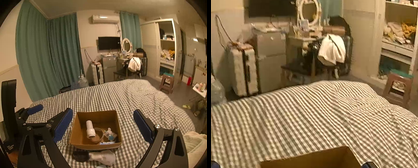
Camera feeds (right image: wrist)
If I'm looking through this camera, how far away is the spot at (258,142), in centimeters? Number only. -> 51.0
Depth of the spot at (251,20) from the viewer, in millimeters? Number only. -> 2203
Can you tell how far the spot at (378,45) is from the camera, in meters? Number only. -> 2.709
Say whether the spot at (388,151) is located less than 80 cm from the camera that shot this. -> yes
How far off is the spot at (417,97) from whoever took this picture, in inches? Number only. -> 102.4
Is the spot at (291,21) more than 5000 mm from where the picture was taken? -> no
